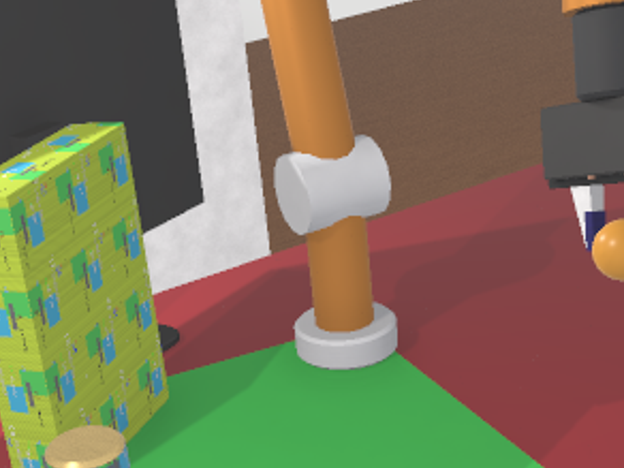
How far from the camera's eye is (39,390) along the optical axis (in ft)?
3.43

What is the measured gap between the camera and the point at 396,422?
3.849 ft

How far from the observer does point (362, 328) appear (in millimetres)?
1293

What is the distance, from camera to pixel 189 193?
1487 mm

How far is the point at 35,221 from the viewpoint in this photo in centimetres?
101.6

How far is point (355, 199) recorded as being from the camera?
4.045 ft

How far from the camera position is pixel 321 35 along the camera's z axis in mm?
1216

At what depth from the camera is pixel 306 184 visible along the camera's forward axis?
120.7 centimetres
